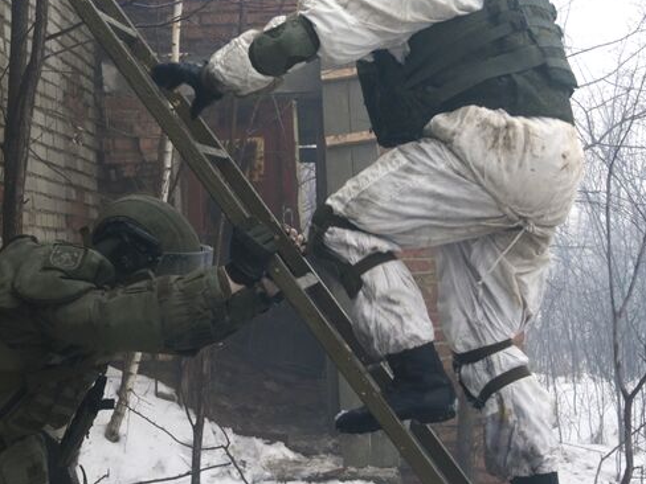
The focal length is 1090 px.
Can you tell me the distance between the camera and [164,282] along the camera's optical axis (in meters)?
2.87

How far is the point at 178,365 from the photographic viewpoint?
23.8ft

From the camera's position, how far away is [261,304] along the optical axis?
2888 millimetres

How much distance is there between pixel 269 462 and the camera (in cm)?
656

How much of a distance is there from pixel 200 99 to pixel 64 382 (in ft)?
3.03

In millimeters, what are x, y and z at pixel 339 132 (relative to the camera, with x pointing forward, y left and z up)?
(7154, -86, 698)

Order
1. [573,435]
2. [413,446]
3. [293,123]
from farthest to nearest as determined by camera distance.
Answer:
[573,435]
[293,123]
[413,446]

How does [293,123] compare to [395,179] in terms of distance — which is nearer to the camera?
[395,179]

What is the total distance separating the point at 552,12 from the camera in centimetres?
334

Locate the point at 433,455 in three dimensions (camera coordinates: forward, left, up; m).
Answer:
(3.36, -0.31, -0.64)

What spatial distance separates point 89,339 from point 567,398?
695 inches

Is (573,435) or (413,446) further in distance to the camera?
(573,435)

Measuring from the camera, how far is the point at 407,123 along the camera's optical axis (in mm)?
3265

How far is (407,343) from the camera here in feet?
9.93

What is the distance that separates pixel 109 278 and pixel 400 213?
0.83 meters

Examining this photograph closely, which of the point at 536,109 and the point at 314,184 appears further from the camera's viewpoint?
the point at 314,184

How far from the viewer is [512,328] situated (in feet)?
10.7

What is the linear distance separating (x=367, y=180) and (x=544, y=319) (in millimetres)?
23468

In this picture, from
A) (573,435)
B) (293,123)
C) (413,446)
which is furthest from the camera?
(573,435)

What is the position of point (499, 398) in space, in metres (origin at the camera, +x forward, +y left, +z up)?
(3.16, -0.47, -0.43)

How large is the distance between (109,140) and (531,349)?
765 inches

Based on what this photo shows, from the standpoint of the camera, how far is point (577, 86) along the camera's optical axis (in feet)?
10.9

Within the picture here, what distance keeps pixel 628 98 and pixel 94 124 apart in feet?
15.5
